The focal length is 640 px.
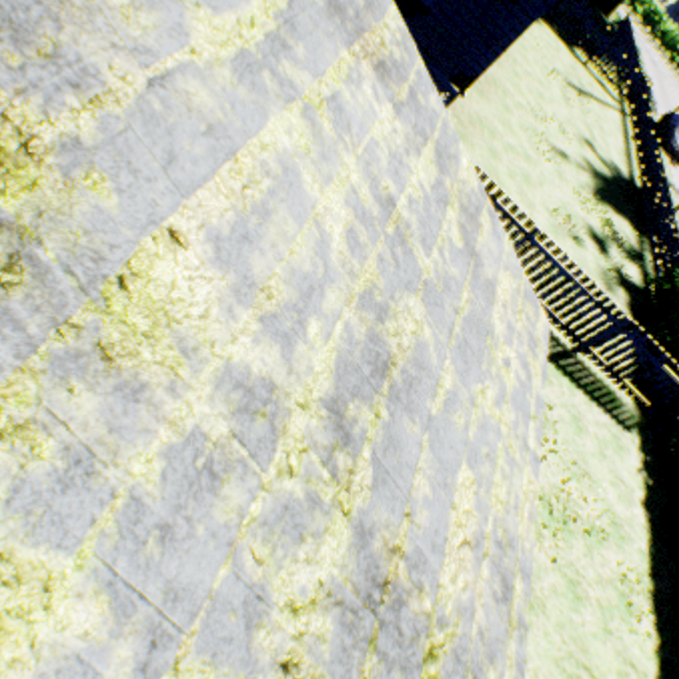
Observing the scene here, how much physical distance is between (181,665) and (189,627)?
3.2 inches

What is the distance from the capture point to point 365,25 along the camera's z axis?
3.54 metres

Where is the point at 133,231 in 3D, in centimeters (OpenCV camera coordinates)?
(-55, -30, 180)

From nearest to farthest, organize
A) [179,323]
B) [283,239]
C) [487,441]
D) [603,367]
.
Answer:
[179,323]
[283,239]
[487,441]
[603,367]

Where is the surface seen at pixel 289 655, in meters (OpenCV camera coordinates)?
(-0.13, 0.90, 1.88)

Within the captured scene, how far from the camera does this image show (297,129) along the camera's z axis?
2.65 metres

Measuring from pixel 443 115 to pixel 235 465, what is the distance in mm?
3202

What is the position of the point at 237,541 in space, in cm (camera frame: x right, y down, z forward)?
(-27, 56, 183)

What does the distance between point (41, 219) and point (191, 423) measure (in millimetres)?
635

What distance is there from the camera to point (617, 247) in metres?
21.7

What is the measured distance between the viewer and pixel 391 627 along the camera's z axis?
2315mm

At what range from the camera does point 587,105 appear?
29807 millimetres

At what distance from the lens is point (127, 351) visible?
169cm

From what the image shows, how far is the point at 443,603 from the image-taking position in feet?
8.69

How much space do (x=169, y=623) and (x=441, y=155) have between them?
324 centimetres

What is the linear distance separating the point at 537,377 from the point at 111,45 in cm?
353

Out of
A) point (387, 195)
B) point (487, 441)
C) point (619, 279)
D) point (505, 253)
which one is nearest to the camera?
point (387, 195)

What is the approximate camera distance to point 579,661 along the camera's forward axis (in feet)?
33.0

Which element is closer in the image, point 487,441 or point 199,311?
point 199,311

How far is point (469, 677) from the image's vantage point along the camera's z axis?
2.67 m

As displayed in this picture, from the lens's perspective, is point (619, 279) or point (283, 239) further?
point (619, 279)

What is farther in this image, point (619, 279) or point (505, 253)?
point (619, 279)

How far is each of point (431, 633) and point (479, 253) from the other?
8.01ft
